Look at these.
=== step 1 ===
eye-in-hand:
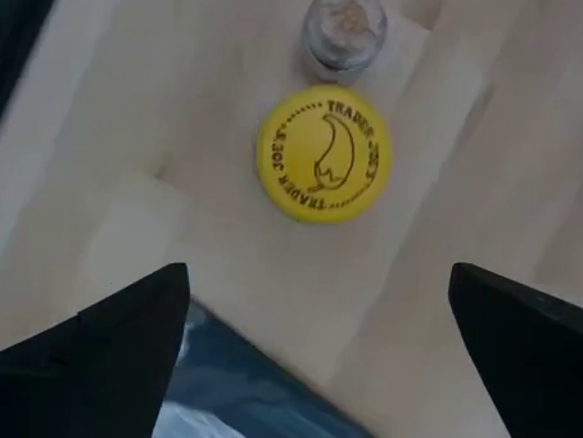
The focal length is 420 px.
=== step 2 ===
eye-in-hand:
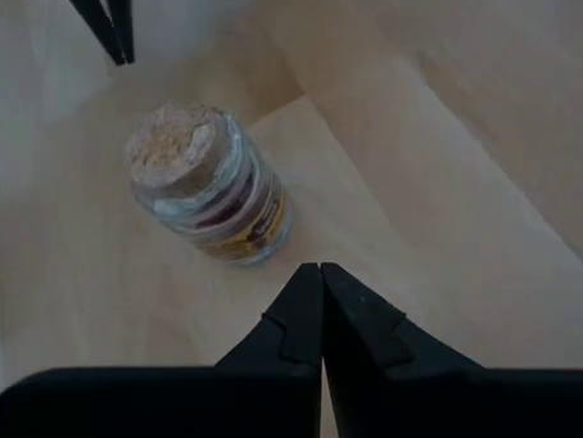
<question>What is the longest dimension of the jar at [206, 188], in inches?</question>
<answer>2.6 inches.</answer>
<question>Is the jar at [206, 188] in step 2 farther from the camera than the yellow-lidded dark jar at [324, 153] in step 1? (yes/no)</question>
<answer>No.</answer>
